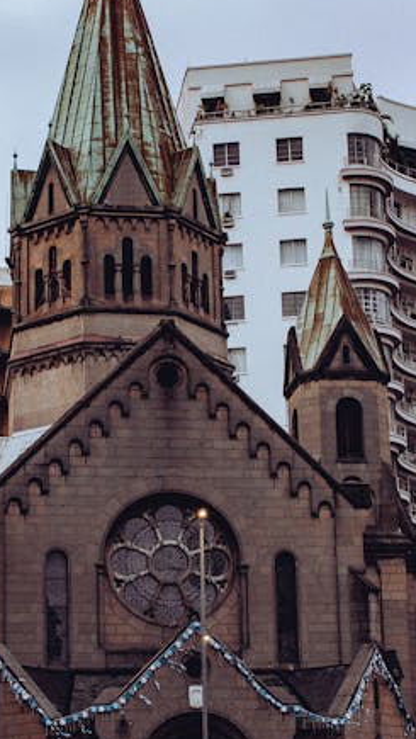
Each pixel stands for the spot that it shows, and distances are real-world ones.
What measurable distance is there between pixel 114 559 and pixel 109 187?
17.6 meters

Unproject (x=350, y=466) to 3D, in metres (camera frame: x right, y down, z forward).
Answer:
(5.20, 3.53, 66.74)

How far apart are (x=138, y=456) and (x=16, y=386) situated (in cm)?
1240

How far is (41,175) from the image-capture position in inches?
2857

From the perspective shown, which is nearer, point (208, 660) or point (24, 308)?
point (208, 660)

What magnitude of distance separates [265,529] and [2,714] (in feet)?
36.8

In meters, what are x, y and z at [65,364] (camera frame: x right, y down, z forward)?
(-5.41, -0.19, 69.31)

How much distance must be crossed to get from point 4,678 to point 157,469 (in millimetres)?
9173

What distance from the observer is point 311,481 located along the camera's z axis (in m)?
61.6

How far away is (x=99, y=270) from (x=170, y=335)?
30.2 ft

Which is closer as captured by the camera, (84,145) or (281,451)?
(281,451)

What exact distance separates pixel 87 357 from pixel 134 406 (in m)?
8.14

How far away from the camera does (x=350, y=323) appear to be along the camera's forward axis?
68.6m

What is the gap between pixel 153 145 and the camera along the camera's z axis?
7304cm

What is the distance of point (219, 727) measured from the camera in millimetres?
54966

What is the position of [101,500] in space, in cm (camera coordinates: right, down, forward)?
(-348, 425, 5940)

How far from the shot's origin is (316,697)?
2271 inches

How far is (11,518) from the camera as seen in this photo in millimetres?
58471

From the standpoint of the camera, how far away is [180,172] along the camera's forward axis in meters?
72.7

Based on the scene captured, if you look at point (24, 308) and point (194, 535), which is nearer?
point (194, 535)

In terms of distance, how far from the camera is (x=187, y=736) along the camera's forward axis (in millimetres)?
55477
